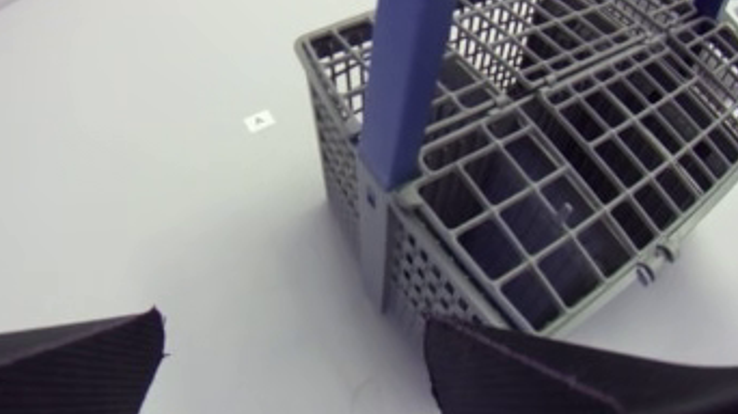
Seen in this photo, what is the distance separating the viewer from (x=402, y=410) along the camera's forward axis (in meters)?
0.226

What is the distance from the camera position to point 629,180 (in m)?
0.158

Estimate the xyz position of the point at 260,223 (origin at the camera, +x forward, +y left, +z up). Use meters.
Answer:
(0.282, 0.064, -0.010)

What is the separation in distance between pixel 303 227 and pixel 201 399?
113 mm

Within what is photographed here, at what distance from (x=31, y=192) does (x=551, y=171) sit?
0.333 m

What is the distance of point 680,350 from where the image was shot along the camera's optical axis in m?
0.237

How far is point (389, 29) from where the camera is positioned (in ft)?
0.348

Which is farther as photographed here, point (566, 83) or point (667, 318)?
point (667, 318)

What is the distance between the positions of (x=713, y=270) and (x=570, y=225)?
201 mm

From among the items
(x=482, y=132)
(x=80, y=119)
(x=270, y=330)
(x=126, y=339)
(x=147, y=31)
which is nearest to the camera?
(x=126, y=339)

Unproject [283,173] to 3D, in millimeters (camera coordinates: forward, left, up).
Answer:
(301, 53, 21)

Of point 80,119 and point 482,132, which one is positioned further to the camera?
point 80,119

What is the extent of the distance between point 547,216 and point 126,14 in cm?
42.4

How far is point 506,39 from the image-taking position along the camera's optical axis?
18.5cm

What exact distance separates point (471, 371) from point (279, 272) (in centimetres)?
19.4

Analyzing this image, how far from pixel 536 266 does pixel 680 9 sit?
0.187m

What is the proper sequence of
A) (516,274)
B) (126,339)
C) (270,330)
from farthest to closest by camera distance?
(270,330) > (516,274) > (126,339)

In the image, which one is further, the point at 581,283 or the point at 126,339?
the point at 581,283

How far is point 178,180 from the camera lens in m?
0.298

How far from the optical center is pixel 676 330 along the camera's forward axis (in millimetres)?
244

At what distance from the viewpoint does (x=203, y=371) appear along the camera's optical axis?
23.4 cm

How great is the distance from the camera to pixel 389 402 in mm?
229

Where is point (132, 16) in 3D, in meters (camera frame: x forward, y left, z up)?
(0.398, 0.220, 0.182)
